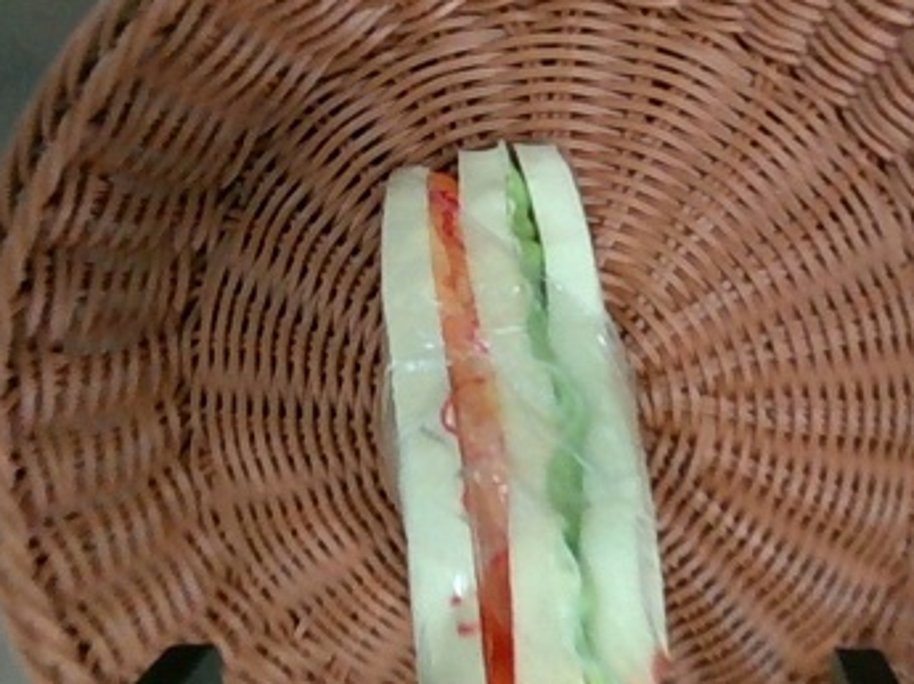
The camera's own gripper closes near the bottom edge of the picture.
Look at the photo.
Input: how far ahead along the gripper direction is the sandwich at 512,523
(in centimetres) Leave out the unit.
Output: 3.4
